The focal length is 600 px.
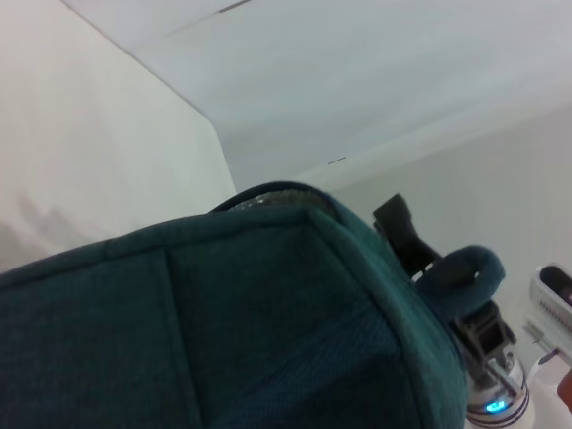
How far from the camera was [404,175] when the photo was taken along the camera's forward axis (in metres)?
1.50

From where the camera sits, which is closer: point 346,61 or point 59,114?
point 59,114

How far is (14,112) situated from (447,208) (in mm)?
1236

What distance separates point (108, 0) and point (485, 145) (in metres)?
1.14

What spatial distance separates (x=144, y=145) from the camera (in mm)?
567

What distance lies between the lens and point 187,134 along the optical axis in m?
0.71

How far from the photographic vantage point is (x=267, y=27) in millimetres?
619

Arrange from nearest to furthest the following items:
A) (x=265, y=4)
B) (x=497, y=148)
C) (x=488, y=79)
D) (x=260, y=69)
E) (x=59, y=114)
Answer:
(x=59, y=114) → (x=265, y=4) → (x=260, y=69) → (x=488, y=79) → (x=497, y=148)

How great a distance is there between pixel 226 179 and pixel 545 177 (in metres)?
0.92

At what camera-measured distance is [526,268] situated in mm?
1436

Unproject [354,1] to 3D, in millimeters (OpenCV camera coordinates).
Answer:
(69, -216, 617)

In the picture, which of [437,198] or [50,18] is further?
[437,198]

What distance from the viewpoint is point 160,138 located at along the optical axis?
0.62 meters

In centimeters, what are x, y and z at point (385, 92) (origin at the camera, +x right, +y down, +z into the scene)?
(15.0, -18.5, 91.8)

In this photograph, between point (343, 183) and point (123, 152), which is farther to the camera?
point (343, 183)

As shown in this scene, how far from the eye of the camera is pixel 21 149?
0.37m

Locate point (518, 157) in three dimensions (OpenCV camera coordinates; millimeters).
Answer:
(550, -136, 1440)

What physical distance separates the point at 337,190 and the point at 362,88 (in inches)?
26.49

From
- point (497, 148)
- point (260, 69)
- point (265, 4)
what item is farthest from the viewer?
point (497, 148)

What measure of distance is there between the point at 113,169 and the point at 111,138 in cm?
3.2

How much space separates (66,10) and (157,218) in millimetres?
186

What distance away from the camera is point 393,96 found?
945 millimetres

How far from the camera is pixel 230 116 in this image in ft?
2.74
